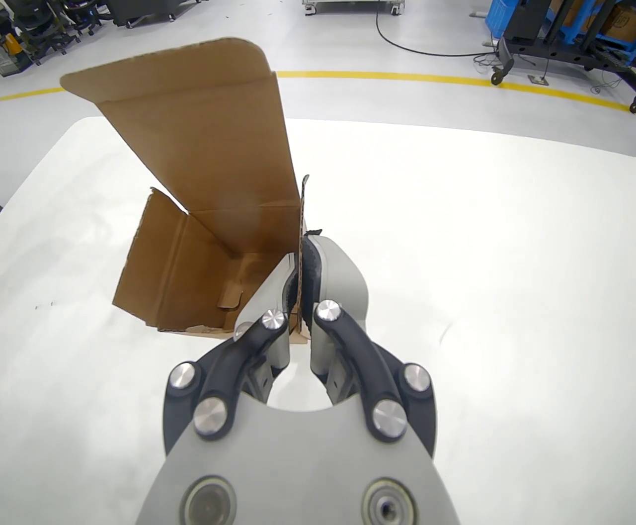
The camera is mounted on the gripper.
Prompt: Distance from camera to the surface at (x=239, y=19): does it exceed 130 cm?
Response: yes

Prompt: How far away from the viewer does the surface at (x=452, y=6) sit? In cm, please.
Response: 224.3

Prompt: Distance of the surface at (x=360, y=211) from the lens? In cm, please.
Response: 28.9

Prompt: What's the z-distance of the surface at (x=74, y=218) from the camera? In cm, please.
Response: 32.1

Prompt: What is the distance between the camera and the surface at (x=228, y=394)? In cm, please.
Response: 6.2

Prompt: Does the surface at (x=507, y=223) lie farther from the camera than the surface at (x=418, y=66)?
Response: no

